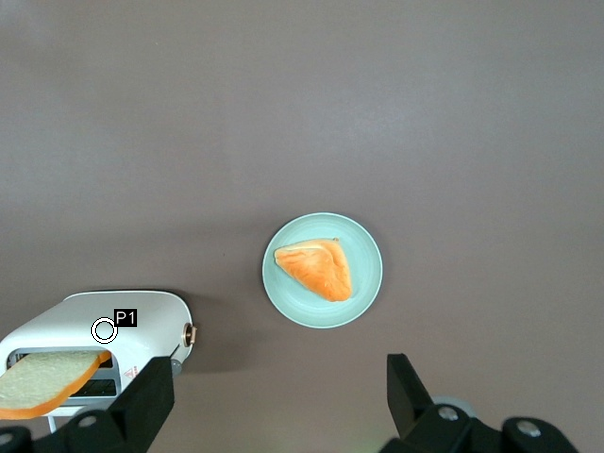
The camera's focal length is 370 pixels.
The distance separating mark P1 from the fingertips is 43.1 cm.
